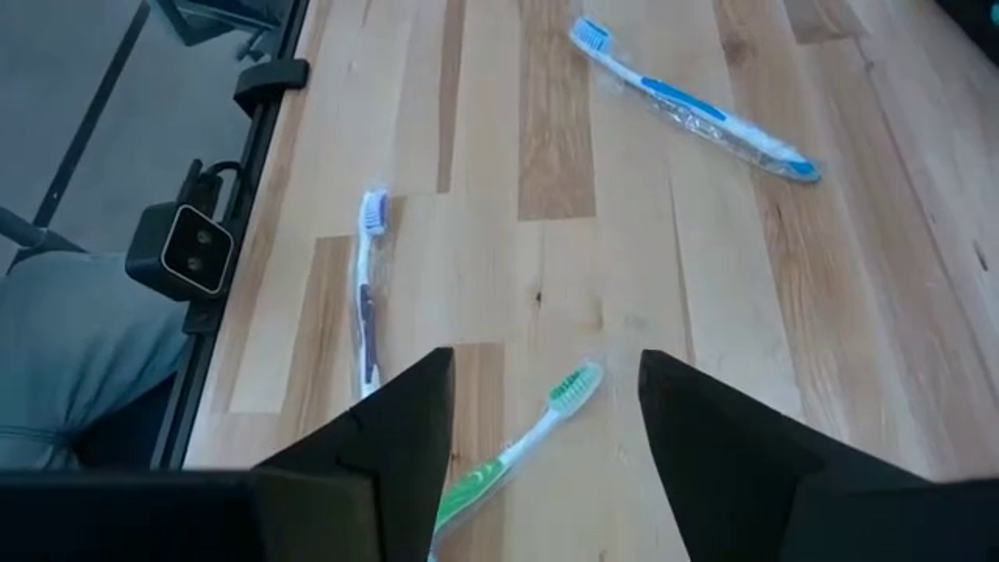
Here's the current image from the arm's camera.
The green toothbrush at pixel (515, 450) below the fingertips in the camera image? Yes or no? Yes
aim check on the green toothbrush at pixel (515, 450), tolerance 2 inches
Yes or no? No
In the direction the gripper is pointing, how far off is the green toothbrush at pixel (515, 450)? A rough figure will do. 4 inches
